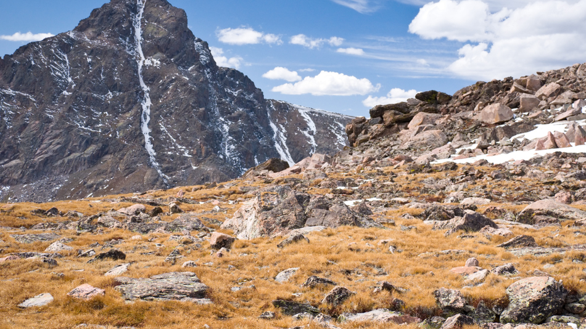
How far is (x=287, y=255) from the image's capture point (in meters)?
20.4

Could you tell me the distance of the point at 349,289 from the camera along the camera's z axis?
1581 cm

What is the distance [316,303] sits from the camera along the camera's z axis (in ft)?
50.0

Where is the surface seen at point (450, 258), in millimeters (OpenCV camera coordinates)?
(7839, 4660, 18927)

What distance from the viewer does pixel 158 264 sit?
1940 cm

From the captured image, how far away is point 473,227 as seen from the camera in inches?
933

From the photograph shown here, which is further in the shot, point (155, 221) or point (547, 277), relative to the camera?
point (155, 221)

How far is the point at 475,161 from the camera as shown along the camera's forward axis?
165 ft

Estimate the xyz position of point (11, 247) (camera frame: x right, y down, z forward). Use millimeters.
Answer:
(-15735, 4621, 22992)

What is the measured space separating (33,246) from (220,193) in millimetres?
26553

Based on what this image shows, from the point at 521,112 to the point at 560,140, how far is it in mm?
19270

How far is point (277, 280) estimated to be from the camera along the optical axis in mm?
18092

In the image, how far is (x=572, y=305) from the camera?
12685 mm

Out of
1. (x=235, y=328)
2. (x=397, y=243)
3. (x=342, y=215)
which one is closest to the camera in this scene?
(x=235, y=328)

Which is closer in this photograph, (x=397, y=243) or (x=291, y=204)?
(x=397, y=243)

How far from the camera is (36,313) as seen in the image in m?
13.5

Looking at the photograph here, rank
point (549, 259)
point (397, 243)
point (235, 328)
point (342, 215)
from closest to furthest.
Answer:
point (235, 328) < point (549, 259) < point (397, 243) < point (342, 215)

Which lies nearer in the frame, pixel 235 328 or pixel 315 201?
pixel 235 328

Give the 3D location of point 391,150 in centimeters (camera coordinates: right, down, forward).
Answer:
(1819, -267, 6999)

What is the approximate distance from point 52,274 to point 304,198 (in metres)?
16.4

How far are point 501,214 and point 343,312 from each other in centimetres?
1868

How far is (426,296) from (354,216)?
1295cm

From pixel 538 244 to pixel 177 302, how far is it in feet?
58.8
